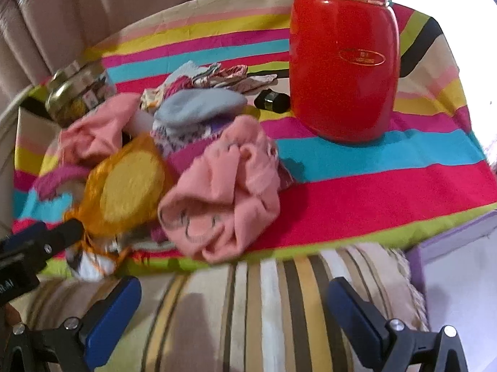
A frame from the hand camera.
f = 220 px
Query: What would the pink garment located at (223, 201) measure tip to tip? Give it in cm. Answer in a sentence.
Result: The actual length of the pink garment located at (223, 201) is close to 11.9 cm.
Query: Any idea how wide the pink garment located at (223, 201) is? Give it in cm. Answer in a sentence.
Result: Edge to edge, the pink garment located at (223, 201) spans 7.6 cm.
Query: What's the camera's distance to the tall red flask? Give it in cm. Answer in a sentence.
Result: Looking through the camera, the tall red flask is about 13.2 cm away.
Query: Give me the depth of the pink garment located at (223, 201). Give it in cm. Answer in a sentence.
Result: The distance from the camera to the pink garment located at (223, 201) comes out to 15.8 cm.
Query: Compute the depth of the striped cushion located at (230, 358) in camera coordinates. Give it in cm. Answer in a sentence.
Result: From where the picture was taken, the striped cushion located at (230, 358) is about 9.1 cm away.
